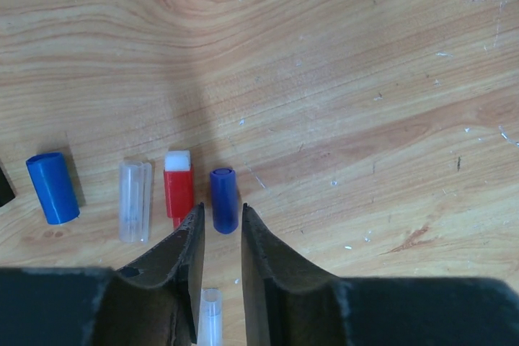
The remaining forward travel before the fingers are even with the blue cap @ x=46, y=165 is 0.8 cm.
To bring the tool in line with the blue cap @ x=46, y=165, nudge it left.
